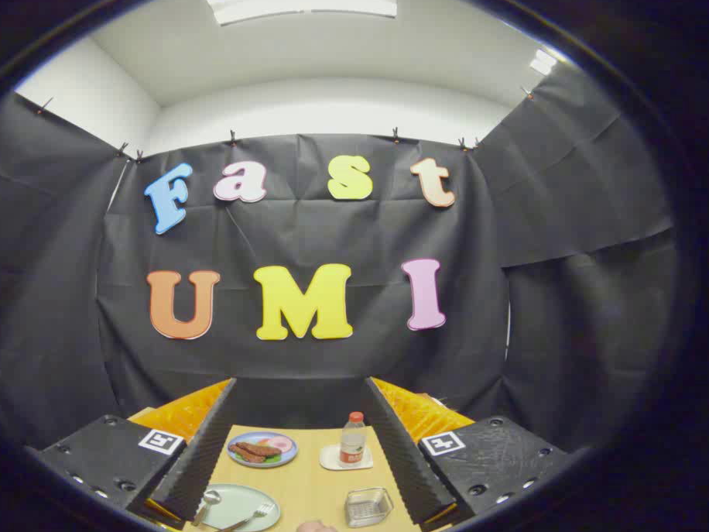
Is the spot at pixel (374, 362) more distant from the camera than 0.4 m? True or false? true
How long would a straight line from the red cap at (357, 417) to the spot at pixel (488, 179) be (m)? 1.149 m
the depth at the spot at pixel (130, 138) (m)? 0.831 m
